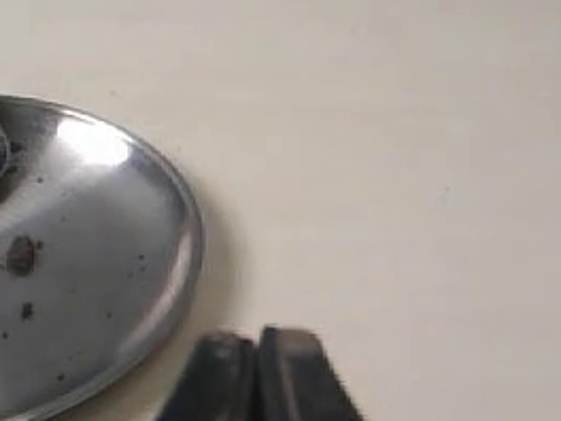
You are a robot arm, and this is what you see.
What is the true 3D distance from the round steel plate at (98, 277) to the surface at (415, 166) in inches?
6.4 inches
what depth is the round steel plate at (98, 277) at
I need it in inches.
16.0 inches
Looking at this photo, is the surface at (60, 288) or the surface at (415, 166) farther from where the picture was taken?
The surface at (415, 166)
